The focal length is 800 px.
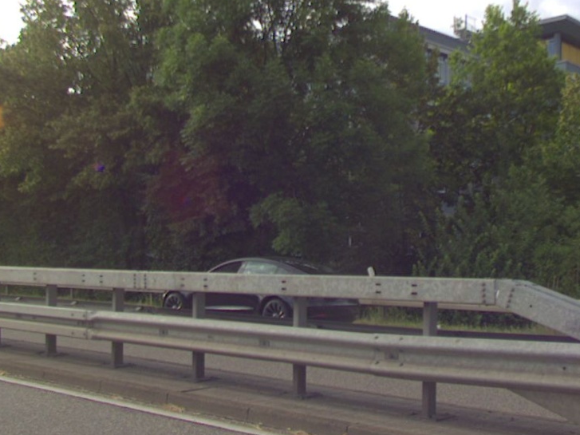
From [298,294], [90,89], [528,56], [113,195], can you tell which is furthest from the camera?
[528,56]

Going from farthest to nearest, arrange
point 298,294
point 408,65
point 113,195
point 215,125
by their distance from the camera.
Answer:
1. point 113,195
2. point 408,65
3. point 215,125
4. point 298,294

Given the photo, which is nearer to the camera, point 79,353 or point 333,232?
point 79,353

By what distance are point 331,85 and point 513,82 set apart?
14.1 meters

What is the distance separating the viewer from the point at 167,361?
1059 cm

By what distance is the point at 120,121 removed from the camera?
24531mm

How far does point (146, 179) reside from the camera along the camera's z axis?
24.0 meters

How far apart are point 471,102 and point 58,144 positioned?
1743cm

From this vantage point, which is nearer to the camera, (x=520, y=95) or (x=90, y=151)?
(x=90, y=151)

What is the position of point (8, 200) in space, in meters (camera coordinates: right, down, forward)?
(-10.88, -0.63, 30.52)

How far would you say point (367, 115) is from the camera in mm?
22585

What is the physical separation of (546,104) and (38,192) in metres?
20.5

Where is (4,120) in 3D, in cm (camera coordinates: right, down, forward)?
(-914, -298, 2527)

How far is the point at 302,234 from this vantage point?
2150 centimetres

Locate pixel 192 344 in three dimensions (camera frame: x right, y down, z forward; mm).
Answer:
(-903, 1147, 7355)

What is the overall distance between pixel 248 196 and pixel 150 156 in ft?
10.9

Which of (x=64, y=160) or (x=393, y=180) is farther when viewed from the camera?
(x=64, y=160)

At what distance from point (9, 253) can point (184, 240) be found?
12892 mm

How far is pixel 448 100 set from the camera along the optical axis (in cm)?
3176

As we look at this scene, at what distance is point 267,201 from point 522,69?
43.7 ft

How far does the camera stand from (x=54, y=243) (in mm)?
31496

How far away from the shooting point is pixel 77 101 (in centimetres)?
2797

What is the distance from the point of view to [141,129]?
973 inches
